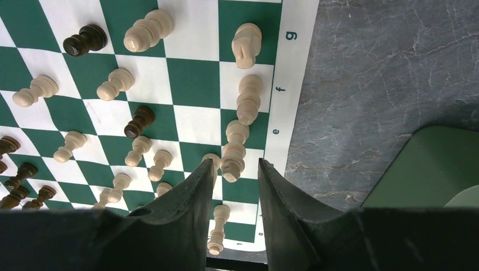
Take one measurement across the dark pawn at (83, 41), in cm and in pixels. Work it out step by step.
True size ~ 2.8 cm
Opposite edges: (65, 51), (104, 31)
Size in pixels = sqrt((104 - 65)**2 + (51 - 31)**2) = 44 px
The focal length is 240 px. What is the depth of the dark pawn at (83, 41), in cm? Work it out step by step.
Distance from the camera = focal length * true size / size in pixels = 240 * 2.8 / 44 = 15.3 cm
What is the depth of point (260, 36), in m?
0.145
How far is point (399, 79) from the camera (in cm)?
15.9
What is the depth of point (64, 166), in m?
0.249
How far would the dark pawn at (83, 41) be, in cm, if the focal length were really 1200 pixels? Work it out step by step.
Distance from the camera = focal length * true size / size in pixels = 1200 * 2.8 / 44 = 76.4 cm
